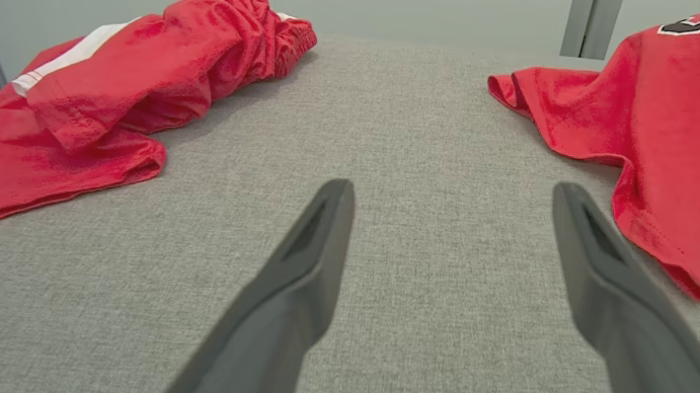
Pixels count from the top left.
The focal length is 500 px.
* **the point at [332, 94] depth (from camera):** 0.370 m
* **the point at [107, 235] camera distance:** 0.267 m
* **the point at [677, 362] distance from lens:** 0.060 m
